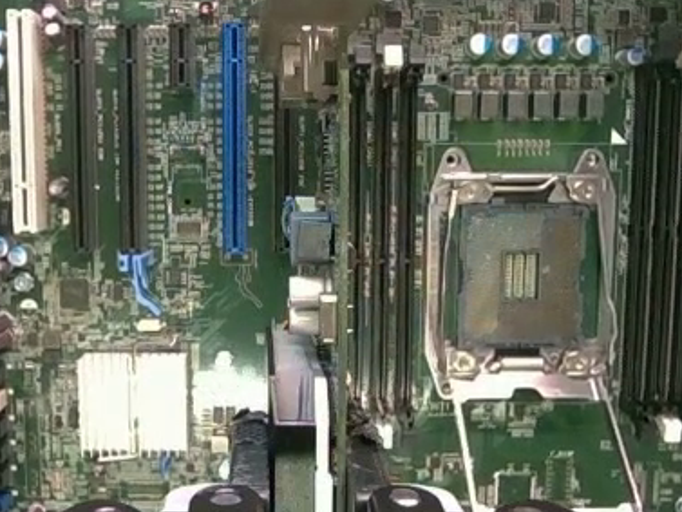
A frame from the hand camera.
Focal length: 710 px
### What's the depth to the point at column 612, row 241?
Approx. 30.2cm

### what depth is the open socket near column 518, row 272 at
Approx. 29.9cm

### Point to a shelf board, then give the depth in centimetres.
Not in this picture

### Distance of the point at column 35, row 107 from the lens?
Approx. 26.5cm

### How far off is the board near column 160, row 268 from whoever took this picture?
Approx. 28.6cm

